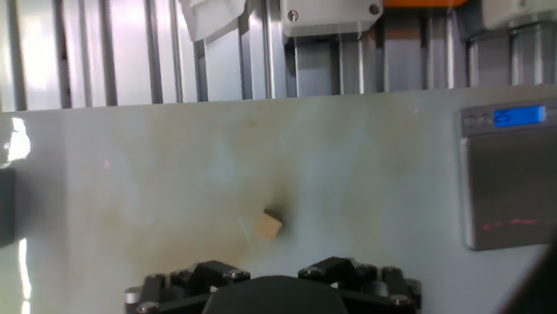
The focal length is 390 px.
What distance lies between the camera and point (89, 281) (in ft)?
1.147

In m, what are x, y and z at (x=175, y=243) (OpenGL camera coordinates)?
(-0.094, -0.080, -0.349)

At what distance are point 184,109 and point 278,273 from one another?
0.548 ft

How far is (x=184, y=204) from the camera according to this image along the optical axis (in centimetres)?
34.7

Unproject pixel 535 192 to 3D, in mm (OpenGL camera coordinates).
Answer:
(219, -33, -339)

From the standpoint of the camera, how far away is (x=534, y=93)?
346 millimetres

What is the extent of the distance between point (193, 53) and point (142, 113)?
0.069m

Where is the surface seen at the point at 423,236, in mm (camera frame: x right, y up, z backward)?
(127, -74, -351)

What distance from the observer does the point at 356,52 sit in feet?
1.127

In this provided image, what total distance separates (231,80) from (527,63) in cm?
26.1

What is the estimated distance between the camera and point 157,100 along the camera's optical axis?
0.345m

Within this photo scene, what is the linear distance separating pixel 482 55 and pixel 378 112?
10.4cm

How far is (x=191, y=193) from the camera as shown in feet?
1.137

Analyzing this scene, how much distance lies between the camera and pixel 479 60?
1.136 ft

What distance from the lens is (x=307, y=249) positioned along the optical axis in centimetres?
35.1

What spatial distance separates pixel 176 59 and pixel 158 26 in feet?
0.103

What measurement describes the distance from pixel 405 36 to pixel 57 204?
13.28 inches

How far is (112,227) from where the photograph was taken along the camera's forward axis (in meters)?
0.348
